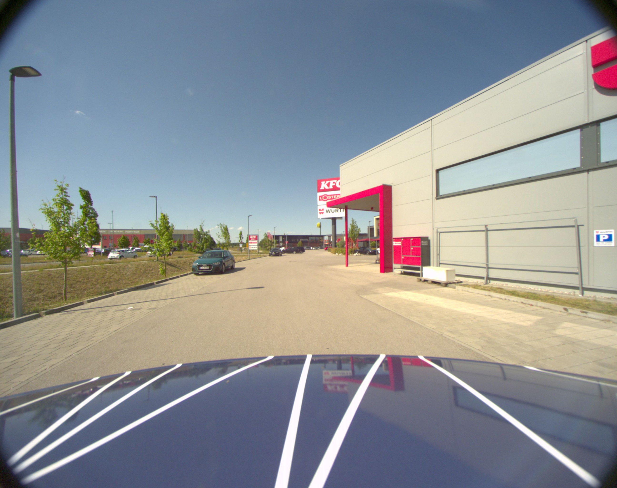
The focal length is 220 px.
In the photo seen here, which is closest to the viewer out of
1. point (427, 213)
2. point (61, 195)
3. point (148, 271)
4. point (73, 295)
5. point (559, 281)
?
point (559, 281)

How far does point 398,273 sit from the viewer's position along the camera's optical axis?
10623mm

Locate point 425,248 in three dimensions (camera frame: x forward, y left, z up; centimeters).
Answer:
(898, -478, -10)

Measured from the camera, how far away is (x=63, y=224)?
33.4ft

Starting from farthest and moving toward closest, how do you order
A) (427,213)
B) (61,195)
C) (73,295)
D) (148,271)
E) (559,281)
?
(148,271), (73,295), (61,195), (427,213), (559,281)

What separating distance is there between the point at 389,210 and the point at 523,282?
5662 millimetres

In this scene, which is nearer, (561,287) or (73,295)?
(561,287)

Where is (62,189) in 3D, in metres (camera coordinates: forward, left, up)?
(10.05, 11.48, 2.65)

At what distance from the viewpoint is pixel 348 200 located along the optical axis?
1258 cm

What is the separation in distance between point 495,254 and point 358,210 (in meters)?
9.61

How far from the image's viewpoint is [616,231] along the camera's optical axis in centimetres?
519

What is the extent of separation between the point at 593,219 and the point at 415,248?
458 centimetres

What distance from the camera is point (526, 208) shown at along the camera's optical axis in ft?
21.4

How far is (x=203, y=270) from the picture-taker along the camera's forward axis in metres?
12.4

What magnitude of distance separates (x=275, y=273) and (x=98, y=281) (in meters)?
12.6

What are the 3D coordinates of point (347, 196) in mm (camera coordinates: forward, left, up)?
(12664, -2223, 2895)

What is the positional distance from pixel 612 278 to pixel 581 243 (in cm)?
97

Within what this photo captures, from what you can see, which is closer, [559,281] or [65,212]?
[559,281]

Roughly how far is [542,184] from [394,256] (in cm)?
515

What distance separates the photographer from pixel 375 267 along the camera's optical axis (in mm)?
13971

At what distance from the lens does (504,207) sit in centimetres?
699

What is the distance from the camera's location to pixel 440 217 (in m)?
8.72

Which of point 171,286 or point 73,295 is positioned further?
point 73,295
